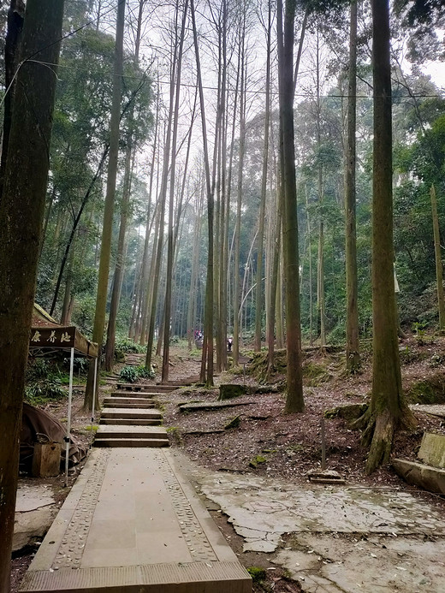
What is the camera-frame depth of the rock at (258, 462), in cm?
523.2
